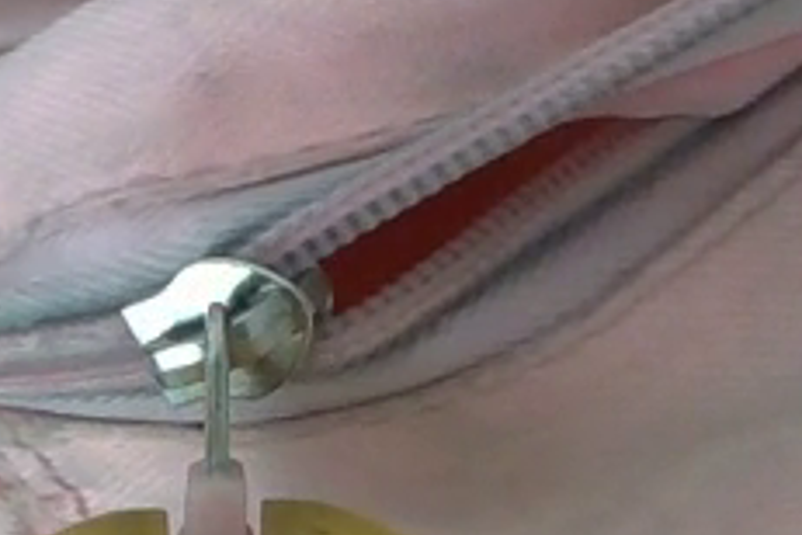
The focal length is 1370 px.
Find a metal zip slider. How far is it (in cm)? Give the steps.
Pixel: (234, 314)
Endpoints: (153, 367), (321, 283)
Size in the image = √((321 - 153)² + (367 - 283)²) = 188 px
True size ≈ 1.4 cm
Distance = focal length × true size / size in the image = 1370 × 1.4 / 188 = 10.2 cm
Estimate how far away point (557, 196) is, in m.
0.111
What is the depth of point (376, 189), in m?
0.096
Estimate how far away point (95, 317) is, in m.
0.105
